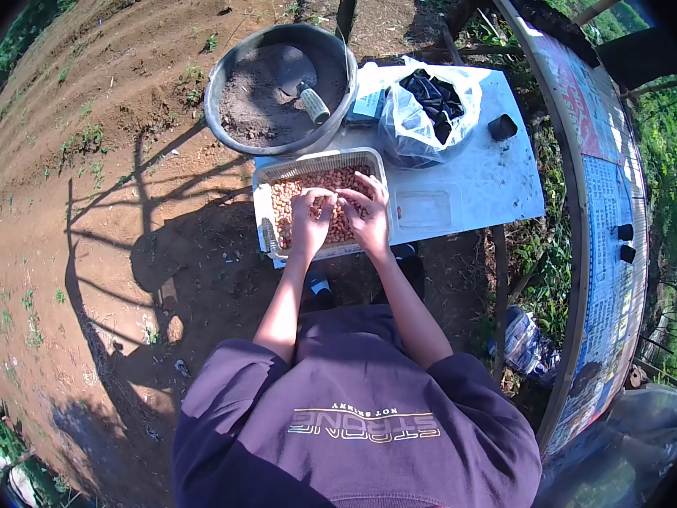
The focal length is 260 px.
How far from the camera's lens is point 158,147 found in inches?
45.09

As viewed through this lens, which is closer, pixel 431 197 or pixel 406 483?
pixel 406 483

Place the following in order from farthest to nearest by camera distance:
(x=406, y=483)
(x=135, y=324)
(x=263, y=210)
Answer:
(x=135, y=324) > (x=263, y=210) > (x=406, y=483)

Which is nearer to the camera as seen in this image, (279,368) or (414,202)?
(279,368)

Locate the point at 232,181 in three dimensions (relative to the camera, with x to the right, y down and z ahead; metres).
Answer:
(-0.507, -0.352, 1.146)

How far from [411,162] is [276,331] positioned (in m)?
0.427

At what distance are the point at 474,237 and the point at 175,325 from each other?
1.630 meters

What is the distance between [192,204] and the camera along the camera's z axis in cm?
110.7

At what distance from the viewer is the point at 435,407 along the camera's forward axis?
0.241 m

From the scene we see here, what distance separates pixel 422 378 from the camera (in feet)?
0.969

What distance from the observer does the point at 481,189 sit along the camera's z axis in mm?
605

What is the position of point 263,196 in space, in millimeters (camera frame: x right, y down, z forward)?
(-169, -132, 566)

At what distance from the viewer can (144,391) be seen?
44.26 inches

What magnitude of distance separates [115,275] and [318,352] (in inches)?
54.78

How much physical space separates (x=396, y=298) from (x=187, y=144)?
1403 millimetres

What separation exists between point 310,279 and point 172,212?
78.5 cm

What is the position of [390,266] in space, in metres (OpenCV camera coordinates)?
(0.090, 0.021, 0.446)

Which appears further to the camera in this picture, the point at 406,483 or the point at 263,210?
the point at 263,210

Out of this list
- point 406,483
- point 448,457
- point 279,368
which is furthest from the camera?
point 279,368

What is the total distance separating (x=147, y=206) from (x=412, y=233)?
1.231m

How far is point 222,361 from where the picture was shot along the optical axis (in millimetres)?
308

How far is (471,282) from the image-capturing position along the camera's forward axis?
127.4 cm

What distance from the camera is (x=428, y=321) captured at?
16.00 inches
